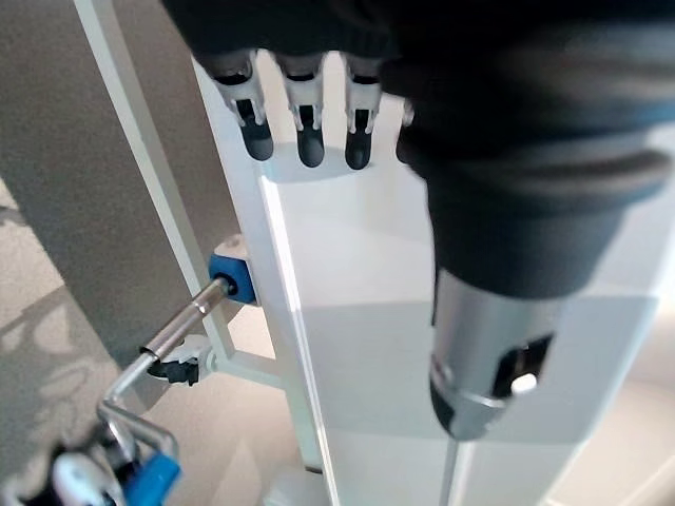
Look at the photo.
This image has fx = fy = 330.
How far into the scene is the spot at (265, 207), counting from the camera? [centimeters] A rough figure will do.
~22 centimeters
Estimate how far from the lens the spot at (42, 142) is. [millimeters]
~442 millimeters
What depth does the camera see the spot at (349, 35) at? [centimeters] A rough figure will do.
~6 centimeters
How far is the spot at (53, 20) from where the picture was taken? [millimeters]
~434 millimeters
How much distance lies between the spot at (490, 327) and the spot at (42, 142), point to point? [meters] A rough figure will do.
~0.60 meters
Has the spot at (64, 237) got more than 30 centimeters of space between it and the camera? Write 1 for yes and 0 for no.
1
